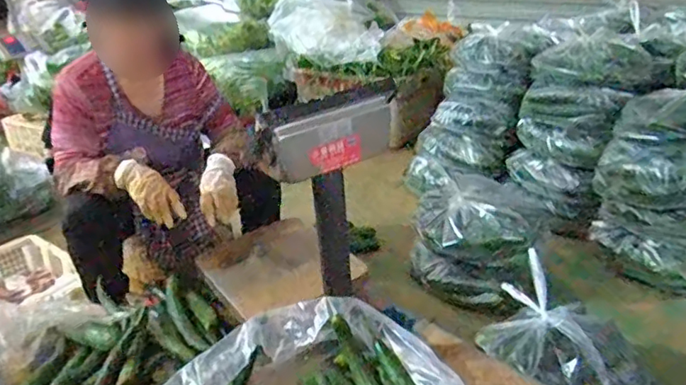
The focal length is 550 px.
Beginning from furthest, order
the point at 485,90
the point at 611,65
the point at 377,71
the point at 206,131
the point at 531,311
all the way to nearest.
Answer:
the point at 377,71, the point at 485,90, the point at 611,65, the point at 206,131, the point at 531,311

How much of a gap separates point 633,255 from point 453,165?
0.70 meters

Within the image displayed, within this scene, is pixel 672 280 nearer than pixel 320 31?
Yes

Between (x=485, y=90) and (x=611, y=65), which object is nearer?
(x=611, y=65)

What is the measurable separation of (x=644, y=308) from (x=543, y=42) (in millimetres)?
1065

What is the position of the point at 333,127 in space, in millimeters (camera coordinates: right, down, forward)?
(-15, -100, 847)

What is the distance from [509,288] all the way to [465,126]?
941 millimetres

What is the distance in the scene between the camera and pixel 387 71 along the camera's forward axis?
251.4cm

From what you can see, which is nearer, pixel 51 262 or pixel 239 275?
pixel 239 275

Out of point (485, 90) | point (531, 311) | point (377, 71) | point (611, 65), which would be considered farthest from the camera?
point (377, 71)

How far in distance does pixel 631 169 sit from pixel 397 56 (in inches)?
49.75

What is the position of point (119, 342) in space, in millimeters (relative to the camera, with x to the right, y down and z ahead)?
(-414, 277, 1024)

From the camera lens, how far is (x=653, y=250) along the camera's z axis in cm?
156.2

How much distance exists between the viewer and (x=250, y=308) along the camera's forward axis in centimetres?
116.7

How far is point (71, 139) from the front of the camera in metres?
1.33

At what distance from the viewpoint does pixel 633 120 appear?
5.133ft

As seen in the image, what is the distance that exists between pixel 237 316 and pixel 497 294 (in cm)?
69.0

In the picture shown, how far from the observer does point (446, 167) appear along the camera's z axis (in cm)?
209.0

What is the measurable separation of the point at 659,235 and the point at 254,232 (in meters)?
1.12

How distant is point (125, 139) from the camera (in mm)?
1399

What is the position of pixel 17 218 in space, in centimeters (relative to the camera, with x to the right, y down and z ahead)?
(-123.4, 9.8, 209.7)

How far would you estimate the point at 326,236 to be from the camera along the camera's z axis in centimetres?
100.7

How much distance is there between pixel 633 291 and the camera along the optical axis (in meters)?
1.58
